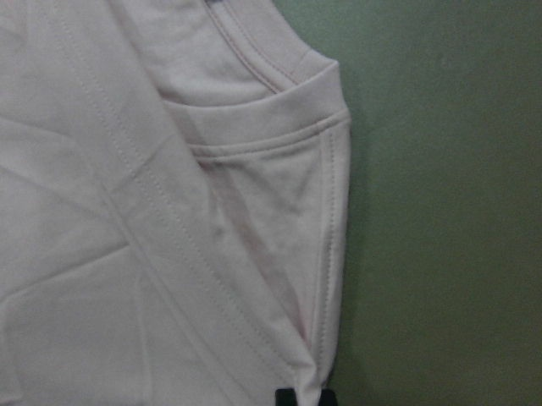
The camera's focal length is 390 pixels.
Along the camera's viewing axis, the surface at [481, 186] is 6 in out.
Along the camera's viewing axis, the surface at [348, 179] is 6 in out.
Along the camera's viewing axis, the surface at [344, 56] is 6 in out.
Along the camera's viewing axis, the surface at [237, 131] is 6 in out.
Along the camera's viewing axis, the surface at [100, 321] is 6 in out.
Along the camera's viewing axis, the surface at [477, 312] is 6 in out.
